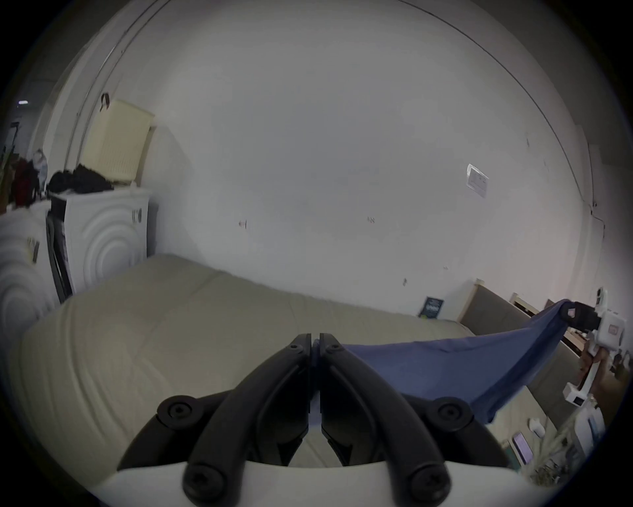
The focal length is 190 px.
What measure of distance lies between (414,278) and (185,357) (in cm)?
116.1

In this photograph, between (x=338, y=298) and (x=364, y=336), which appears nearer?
(x=364, y=336)

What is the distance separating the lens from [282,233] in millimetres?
957

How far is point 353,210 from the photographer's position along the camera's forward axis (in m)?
0.93

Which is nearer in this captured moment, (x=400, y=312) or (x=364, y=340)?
(x=364, y=340)

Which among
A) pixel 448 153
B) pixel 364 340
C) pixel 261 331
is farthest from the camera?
pixel 448 153

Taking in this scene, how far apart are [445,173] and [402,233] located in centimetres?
46.6

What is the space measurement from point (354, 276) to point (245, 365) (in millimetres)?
740

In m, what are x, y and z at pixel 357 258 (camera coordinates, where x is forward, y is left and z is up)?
(0.997, -0.220, -0.025)

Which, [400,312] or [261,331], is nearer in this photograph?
[261,331]

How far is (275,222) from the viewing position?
3.093 feet

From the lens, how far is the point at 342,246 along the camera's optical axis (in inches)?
38.56

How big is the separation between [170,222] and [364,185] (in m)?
1.17

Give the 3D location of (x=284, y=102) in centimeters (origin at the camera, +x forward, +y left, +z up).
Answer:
(77.5, 17.4, 80.6)

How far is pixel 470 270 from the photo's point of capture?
3.378ft

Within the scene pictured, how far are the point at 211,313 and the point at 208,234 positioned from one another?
1.805 ft

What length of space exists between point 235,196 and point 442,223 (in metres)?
1.19

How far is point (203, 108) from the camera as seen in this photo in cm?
75.4

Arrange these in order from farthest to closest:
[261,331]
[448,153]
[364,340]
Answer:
1. [448,153]
2. [364,340]
3. [261,331]

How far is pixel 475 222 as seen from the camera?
37.06 inches

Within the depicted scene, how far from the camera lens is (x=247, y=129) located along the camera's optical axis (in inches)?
31.95

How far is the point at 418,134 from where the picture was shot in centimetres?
81.3

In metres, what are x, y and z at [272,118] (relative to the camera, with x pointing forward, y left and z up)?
(0.801, 0.232, 0.708)
